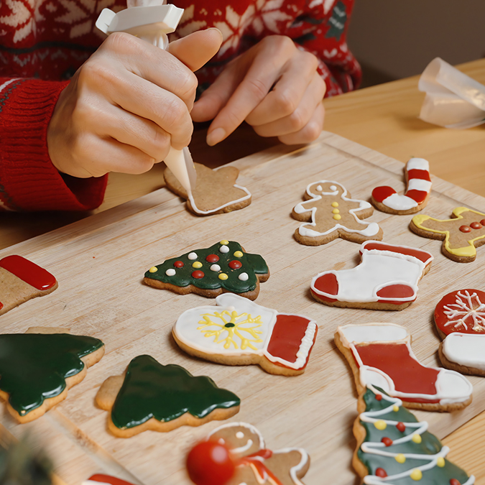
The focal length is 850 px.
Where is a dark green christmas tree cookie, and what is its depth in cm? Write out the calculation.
Pixel: (162, 399)
Endpoints: (95, 399), (239, 400)
Span in the image = sqrt((239 - 95)**2 + (400 - 399)**2) = 144 px
Actual span ~ 7.8 cm
Depth = focal length * actual span / span in the image = 850 * 7.8 / 144 = 46.0 cm
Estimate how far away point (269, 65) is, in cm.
71.3
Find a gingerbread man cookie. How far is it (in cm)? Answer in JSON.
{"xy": [473, 231], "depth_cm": 59.6}
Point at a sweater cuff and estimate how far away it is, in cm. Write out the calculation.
Pixel: (34, 154)
Endpoints: (12, 87), (58, 210)
Span in the image = sqrt((58 - 12)**2 + (210 - 87)**2) = 131 px
Actual span ~ 9.3 cm
Depth = focal length * actual span / span in the image = 850 * 9.3 / 131 = 60.3 cm
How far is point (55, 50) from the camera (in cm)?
77.9
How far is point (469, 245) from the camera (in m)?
0.58
